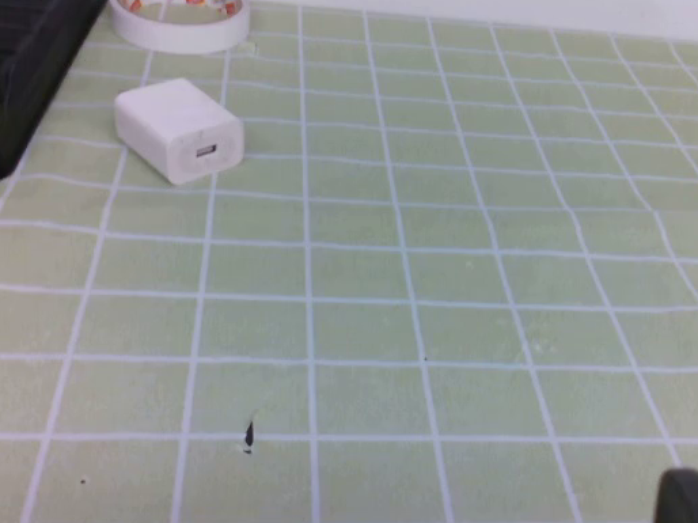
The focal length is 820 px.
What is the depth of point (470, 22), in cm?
67.0
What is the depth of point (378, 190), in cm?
47.1
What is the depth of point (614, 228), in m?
0.48
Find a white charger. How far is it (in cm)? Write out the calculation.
Position in the image: (170, 122)
Edges: (134, 89), (225, 168)
Size in the image = sqrt((225 - 134)^2 + (168 - 89)^2) = 121 px
Actual size: about 6.6 cm
Distance = focal length * actual size / size in the image = 820 * 6.6 / 121 = 44.7 cm
